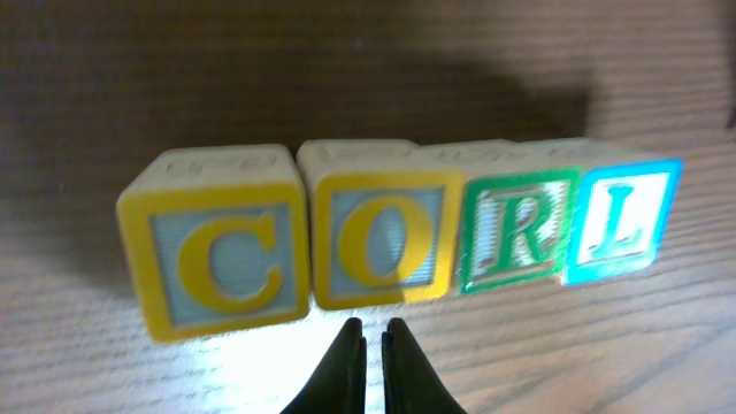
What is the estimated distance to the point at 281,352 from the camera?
110 millimetres

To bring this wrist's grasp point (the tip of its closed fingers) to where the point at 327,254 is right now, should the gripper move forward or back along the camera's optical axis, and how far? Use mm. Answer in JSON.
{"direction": "back", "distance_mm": 26}

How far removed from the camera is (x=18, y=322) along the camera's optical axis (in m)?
0.09

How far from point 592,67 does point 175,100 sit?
0.11 metres

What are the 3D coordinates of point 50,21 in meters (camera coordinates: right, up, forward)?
(-0.061, 0.035, 0.070)

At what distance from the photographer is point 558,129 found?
0.368 ft

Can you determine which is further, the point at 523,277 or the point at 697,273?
the point at 697,273

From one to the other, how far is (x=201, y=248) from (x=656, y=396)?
22.5 centimetres

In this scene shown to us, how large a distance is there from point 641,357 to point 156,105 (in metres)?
0.21

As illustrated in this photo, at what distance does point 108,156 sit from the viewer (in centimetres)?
8.1

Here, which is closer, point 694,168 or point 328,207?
point 328,207

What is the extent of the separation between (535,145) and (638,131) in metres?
0.05

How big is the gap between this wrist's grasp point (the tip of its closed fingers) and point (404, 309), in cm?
2.6

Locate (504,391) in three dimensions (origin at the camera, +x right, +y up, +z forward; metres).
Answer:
(0.053, -0.073, 0.147)

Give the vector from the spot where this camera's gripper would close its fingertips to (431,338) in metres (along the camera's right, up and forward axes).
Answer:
(0.022, -0.011, 0.031)

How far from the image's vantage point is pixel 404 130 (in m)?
0.10

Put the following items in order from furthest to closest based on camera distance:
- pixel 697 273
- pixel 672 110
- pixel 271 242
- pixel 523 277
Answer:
1. pixel 697 273
2. pixel 672 110
3. pixel 523 277
4. pixel 271 242

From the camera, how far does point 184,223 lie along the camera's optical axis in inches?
2.41

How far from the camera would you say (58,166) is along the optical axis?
0.257 feet

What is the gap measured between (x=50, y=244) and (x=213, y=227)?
0.165 feet

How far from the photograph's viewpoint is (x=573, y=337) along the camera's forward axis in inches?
5.84

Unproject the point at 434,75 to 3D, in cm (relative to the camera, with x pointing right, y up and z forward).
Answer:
(1.6, 3.4, 9.6)

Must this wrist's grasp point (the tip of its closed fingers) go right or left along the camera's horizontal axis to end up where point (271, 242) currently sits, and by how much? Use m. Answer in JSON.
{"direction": "left", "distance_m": 0.016}

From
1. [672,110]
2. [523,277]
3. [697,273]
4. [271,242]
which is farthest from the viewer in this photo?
[697,273]

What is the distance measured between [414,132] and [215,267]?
0.06 metres

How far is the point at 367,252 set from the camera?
0.07m
